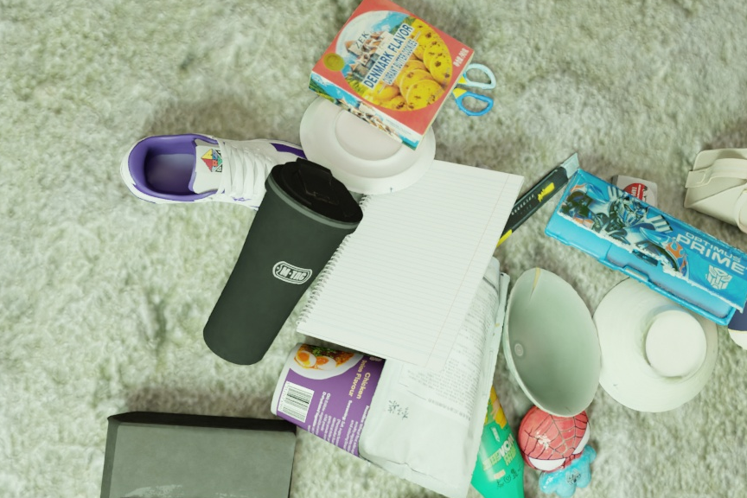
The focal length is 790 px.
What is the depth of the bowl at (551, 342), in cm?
93.9
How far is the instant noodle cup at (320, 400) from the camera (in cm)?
88.0
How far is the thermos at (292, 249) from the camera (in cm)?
84.7
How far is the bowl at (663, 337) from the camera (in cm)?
98.0
